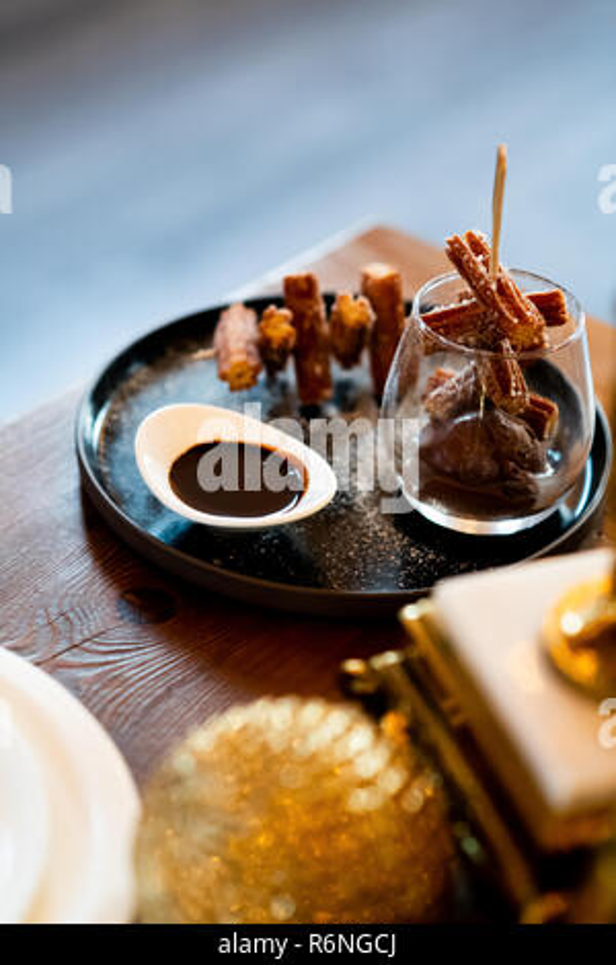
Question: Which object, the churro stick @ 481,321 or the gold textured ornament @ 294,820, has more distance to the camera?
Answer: The churro stick sits farther back.

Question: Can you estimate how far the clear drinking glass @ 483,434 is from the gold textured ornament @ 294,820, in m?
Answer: approx 0.194 m

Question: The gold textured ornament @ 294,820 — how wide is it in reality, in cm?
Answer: 10.0 cm

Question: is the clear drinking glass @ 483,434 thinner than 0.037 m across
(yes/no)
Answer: no

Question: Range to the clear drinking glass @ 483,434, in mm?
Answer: The clear drinking glass @ 483,434 sits about 620 mm away.

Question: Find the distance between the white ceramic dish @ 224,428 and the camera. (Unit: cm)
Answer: The white ceramic dish @ 224,428 sits about 67.3 cm away.

